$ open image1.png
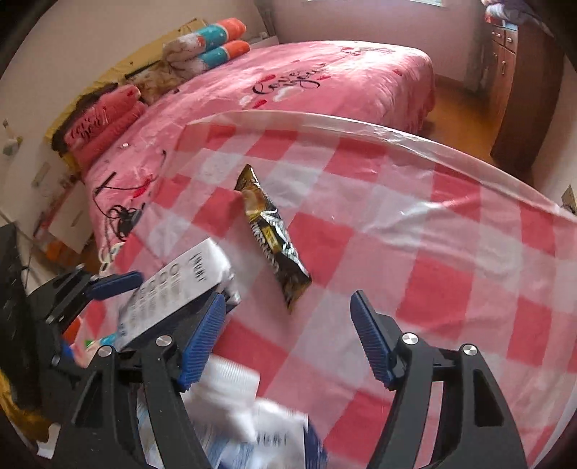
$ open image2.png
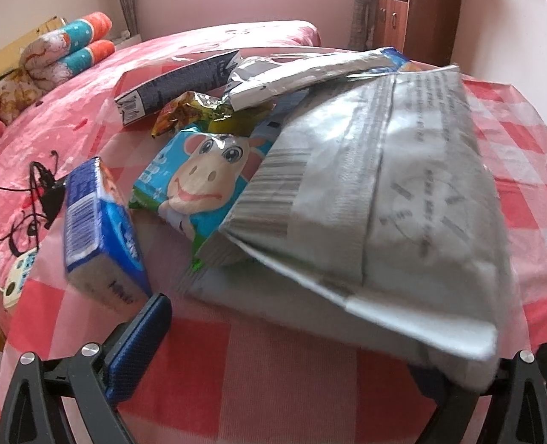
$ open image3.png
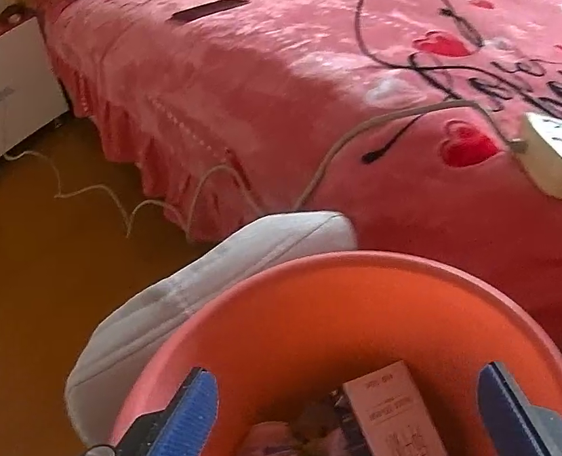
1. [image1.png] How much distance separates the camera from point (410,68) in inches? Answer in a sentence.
Point (410,68) lies at roughly 24.5 inches from the camera.
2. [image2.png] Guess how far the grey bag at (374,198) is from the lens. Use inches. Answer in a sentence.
The grey bag at (374,198) has a depth from the camera of 2.7 inches.
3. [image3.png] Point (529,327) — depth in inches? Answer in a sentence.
Along the camera's viewing axis, point (529,327) is 6.7 inches out.
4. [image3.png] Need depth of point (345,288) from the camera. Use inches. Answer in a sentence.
The range from the camera to point (345,288) is 8.4 inches.
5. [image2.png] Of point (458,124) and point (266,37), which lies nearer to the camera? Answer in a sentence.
Measured from the camera, the closer of point (458,124) and point (266,37) is point (458,124).
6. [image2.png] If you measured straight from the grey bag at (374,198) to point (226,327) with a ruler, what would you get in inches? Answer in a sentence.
Measured point to point, the grey bag at (374,198) and point (226,327) are 3.3 inches apart.
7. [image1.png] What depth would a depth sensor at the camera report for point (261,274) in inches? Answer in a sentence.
As far as I can tell, point (261,274) is 7.2 inches from the camera.
